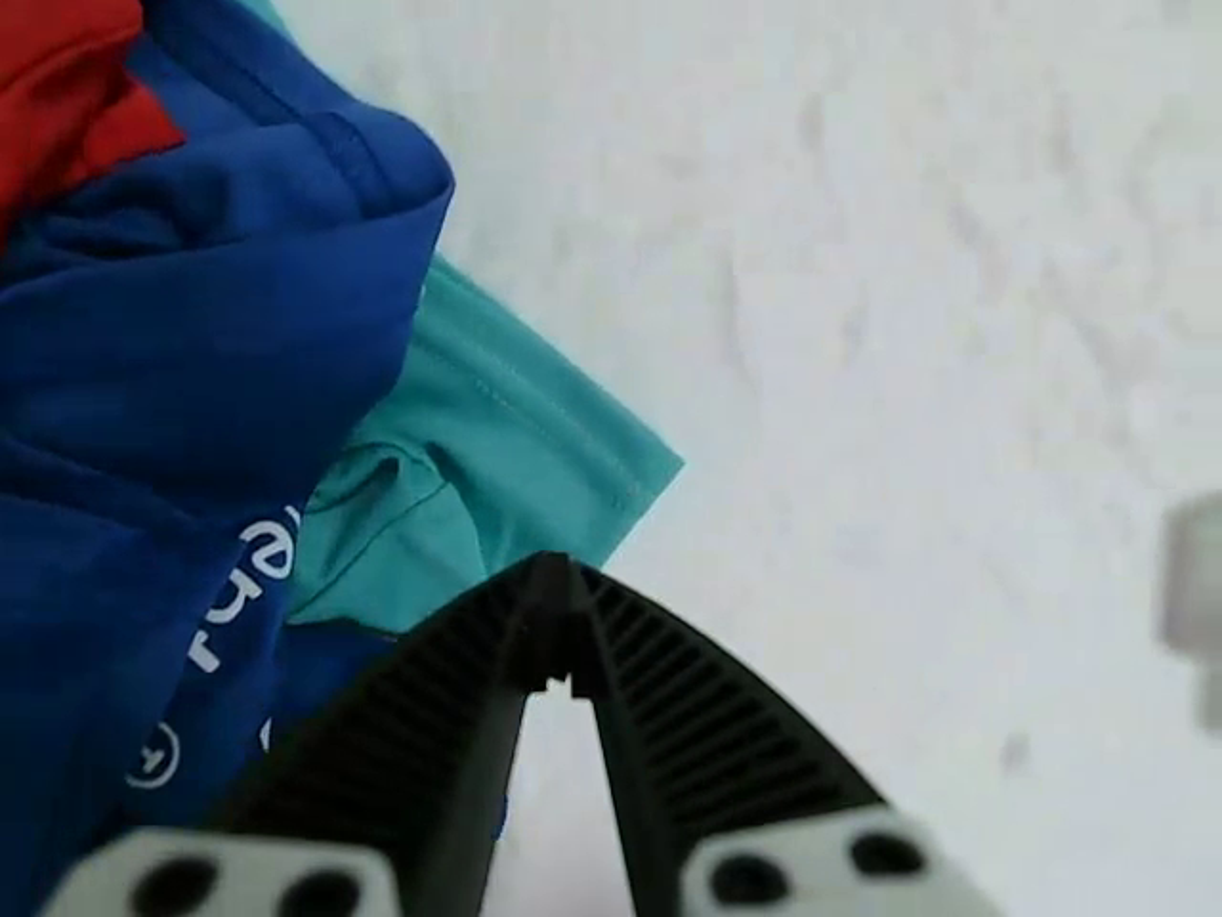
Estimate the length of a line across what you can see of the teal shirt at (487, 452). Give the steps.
Physical span ≈ 7.3 cm
Opposite edges: (355, 618), (563, 358)
Span in the image = √((563 - 355)² + (618 - 358)²) = 333 px
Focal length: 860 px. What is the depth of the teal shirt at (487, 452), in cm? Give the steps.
Distance = focal length × physical span / span in the image = 860 × 7.3 / 333 = 18.9 cm
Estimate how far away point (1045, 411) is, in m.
0.182
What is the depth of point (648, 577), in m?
0.194
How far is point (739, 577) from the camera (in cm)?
19.2
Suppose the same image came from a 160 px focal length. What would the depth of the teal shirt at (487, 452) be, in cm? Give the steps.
Distance = focal length × physical span / span in the image = 160 × 7.3 / 333 = 3.5 cm
